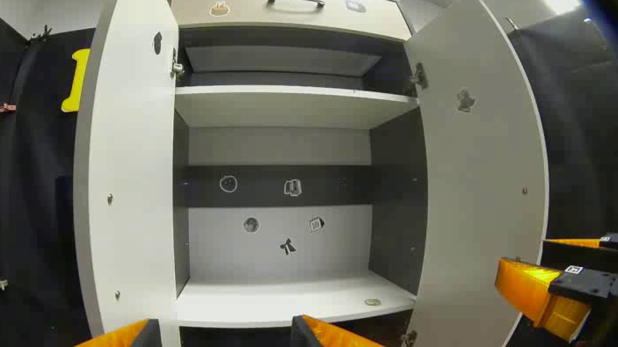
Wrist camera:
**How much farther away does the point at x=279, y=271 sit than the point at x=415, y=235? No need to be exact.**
Estimated 15 cm.

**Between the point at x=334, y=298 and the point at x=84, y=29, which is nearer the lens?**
Should be the point at x=334, y=298.

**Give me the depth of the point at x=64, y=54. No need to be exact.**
About 71 cm from the camera.

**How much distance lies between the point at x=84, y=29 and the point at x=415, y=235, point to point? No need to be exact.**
I'd say 142 cm.

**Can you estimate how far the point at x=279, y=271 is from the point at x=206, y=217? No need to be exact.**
I'd say 26 cm.

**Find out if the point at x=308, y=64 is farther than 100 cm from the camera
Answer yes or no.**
no

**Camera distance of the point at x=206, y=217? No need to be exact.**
Close to 68 cm.

